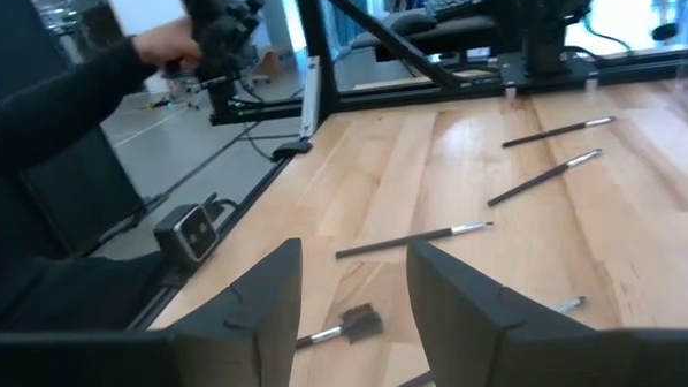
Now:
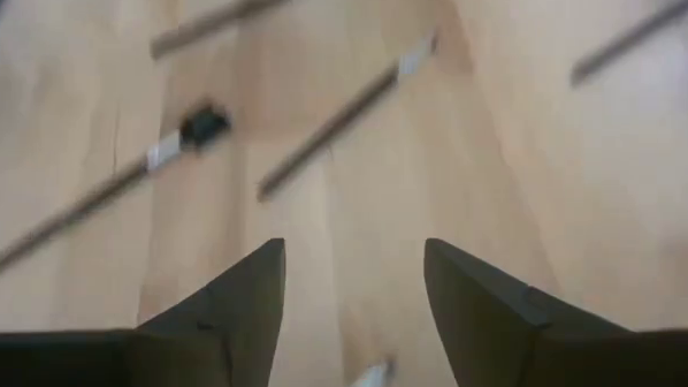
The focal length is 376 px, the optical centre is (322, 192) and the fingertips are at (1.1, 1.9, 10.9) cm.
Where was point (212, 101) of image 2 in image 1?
[371, 304]
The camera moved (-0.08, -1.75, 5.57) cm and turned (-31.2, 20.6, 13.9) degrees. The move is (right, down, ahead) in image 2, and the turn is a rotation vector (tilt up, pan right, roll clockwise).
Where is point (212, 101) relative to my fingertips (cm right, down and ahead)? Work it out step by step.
Match in image 1: (371, 304)
Lens distortion: small
Without the rotation = (371, 304) rotated by (31.2, -20.6, -13.9) degrees = (232, 96)
Shift in x = 232 - 212 = 20 px
Pixels from centre = 232 - 322 = -90 px
Depth = (focal length · move right - pixels from centre · move ahead) / shift = (376 · (-0.08) - (-90) · 5.57) / 20 = (-30.08 - (-501.3)) / 20 = 471.22 / 20 = 23.6 cm
Right of the camera = (x - centre x) · depth / focal length = (212 - 322) · 23.6 / 376 = -6.9 cm
Down from the camera = (y - centre y) · depth / focal length = (101 - 192) · 23.6 / 376 = -5.7 cm
Offset = (right, down, depth) - fingertips = (-6.9, -5.7, 23.6) - (1.1, 1.9, 10.9) = (-8.0, -7.6, 12.7) cm
If I closed now, would that point be between the fingertips? no
